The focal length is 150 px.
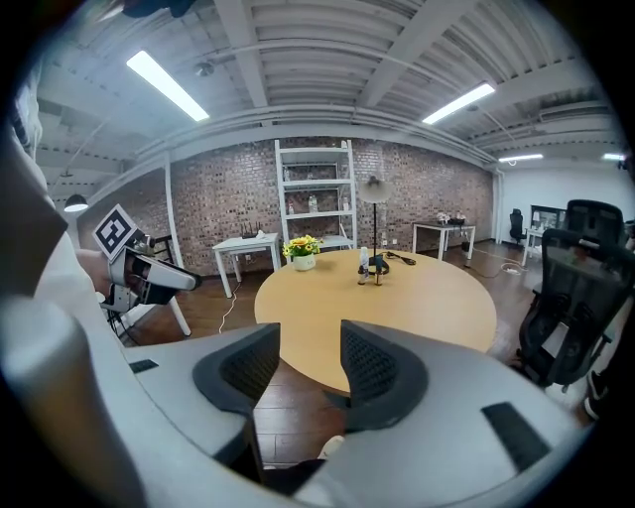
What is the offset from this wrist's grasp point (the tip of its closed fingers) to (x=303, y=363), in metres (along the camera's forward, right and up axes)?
(0.173, -0.017, -0.201)

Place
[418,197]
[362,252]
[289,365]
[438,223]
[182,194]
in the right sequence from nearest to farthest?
1. [289,365]
2. [362,252]
3. [182,194]
4. [438,223]
5. [418,197]

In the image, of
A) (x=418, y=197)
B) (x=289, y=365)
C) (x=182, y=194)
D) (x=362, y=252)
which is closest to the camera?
(x=289, y=365)

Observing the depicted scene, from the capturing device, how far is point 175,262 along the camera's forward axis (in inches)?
93.97

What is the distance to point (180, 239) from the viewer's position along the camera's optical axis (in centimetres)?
237.9

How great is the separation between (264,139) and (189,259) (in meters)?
2.699

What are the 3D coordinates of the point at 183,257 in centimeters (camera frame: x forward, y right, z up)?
(246.3, -265.7, -19.2)

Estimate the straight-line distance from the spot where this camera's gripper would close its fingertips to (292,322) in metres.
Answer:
0.359

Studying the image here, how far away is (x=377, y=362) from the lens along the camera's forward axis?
6.9 cm

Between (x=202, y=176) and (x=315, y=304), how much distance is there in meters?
3.038

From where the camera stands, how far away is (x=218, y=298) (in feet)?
6.363

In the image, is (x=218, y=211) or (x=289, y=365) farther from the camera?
(x=218, y=211)

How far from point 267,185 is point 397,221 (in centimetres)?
260.5

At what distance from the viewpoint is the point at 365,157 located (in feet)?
8.140

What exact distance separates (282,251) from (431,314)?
2.501 meters

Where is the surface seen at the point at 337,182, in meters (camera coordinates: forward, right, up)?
(1.901, 0.318, 0.887)

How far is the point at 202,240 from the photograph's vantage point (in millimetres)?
2459

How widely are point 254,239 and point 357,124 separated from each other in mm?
2793

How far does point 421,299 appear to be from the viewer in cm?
44.6

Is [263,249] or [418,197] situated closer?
[263,249]

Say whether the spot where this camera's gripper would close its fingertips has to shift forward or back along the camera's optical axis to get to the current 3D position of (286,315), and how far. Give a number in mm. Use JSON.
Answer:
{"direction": "forward", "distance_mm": 351}

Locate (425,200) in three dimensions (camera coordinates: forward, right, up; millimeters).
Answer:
(2812, 2475, 1053)

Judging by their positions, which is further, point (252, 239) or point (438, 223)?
point (438, 223)

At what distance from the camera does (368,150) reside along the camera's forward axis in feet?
8.060

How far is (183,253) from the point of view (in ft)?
8.025

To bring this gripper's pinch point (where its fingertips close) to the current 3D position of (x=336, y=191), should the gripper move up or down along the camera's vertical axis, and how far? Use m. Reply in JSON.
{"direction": "up", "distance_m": 1.050}

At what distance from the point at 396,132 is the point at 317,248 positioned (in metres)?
3.290
